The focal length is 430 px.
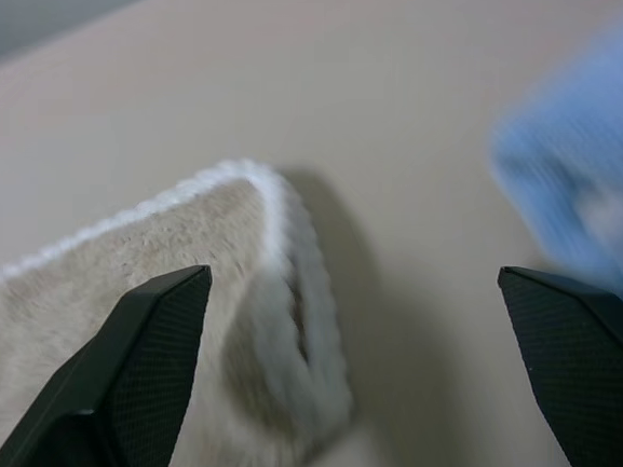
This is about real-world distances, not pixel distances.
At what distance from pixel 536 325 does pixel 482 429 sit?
0.104ft

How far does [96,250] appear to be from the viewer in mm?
161

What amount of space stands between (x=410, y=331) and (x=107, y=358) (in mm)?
80

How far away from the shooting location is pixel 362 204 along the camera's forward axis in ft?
0.469

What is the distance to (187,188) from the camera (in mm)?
162

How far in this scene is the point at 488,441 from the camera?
0.319 ft

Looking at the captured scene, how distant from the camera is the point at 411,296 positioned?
12.1 centimetres

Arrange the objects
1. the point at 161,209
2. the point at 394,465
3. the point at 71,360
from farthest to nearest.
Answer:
the point at 161,209 > the point at 394,465 > the point at 71,360

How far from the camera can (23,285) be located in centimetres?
16.8

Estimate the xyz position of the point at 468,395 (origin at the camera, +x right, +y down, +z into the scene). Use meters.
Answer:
(0.039, 0.040, 0.105)

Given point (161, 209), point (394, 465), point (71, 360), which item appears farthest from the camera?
point (161, 209)

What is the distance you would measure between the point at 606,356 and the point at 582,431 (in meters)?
0.017

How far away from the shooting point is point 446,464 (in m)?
0.099

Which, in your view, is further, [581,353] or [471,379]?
[471,379]

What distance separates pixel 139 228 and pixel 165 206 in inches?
0.49

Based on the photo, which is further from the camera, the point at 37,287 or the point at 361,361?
the point at 37,287

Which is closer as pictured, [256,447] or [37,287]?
[256,447]

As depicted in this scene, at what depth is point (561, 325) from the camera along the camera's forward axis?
7.7 centimetres

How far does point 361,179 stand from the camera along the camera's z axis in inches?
5.86

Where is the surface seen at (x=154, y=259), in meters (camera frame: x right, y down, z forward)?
(-0.055, 0.009, 0.148)

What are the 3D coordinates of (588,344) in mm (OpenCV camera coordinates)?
(46, 18, 69)

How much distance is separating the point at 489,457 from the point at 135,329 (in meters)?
0.082

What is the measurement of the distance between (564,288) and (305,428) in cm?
6.8
